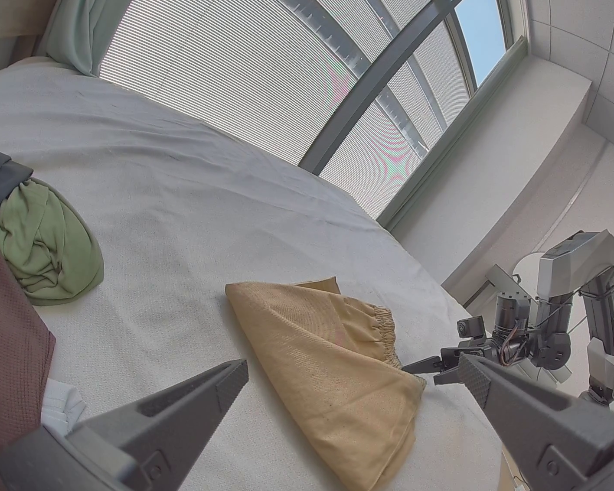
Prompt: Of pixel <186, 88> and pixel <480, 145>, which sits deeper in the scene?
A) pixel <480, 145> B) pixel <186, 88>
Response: A)

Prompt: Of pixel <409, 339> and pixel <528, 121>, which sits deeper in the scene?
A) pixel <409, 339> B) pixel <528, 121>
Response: B)

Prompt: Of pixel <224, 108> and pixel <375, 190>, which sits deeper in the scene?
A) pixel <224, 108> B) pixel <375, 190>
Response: B)

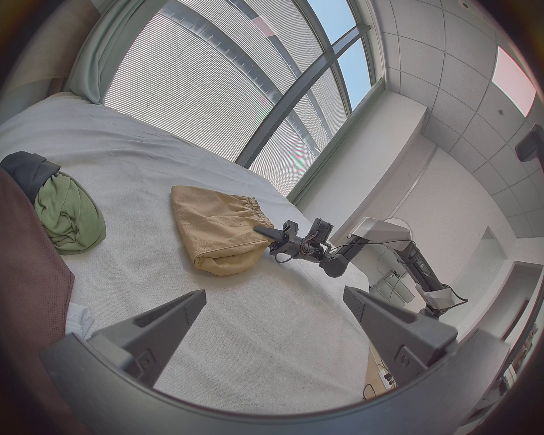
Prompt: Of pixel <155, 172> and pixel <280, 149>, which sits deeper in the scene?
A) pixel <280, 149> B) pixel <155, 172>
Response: A)

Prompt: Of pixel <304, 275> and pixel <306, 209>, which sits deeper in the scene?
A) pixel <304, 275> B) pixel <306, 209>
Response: B)

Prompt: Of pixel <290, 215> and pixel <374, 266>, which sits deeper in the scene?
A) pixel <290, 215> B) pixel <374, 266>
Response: B)

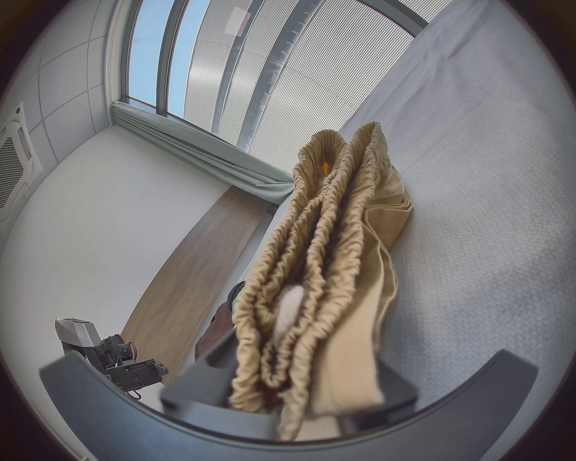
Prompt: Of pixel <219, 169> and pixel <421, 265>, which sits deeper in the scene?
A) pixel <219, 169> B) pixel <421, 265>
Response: A)

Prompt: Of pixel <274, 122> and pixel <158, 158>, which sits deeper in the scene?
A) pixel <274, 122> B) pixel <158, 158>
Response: B)

